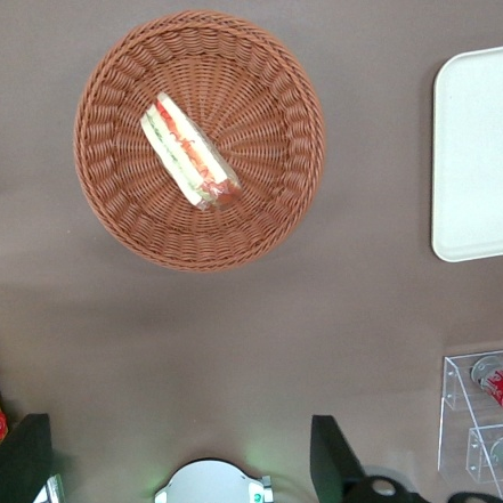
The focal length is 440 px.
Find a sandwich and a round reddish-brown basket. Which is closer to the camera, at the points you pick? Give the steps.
Sandwich: at (189, 153), depth ≈ 47.1 cm
Round reddish-brown basket: at (122, 218), depth ≈ 55.9 cm
Comparison: 47.1 < 55.9
Answer: sandwich
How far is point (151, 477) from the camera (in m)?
0.759
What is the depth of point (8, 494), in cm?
11.8
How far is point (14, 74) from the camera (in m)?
0.534
